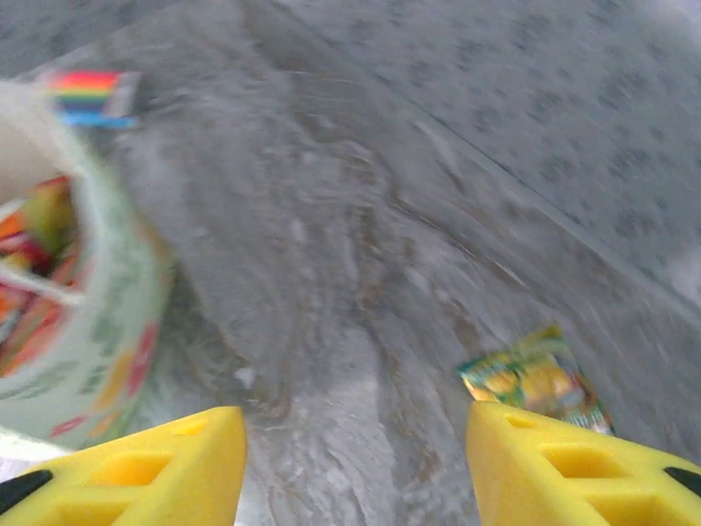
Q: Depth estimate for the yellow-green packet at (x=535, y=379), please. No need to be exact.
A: 417 mm, roughly.
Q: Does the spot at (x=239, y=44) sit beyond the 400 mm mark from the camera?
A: Yep.
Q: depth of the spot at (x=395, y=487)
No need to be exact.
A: Roughly 401 mm from the viewpoint.
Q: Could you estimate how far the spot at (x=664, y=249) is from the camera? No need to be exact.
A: Somewhere near 520 mm.
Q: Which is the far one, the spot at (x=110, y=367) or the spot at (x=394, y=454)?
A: I think the spot at (x=394, y=454).
